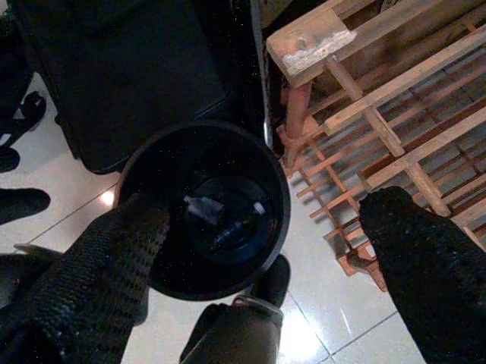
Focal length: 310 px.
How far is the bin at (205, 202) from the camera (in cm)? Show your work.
Actual size ≈ 22.9 cm
Opposite edges: (173, 126), (243, 289)
Size in pixels = √((243 - 173)² + (289 - 126)²) = 177 px
Depth = focal length · actual size / size in pixels = 310 · 22.9 / 177 = 40.1 cm
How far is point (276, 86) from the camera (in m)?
0.322
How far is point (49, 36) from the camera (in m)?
0.491
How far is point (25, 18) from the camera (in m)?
0.503
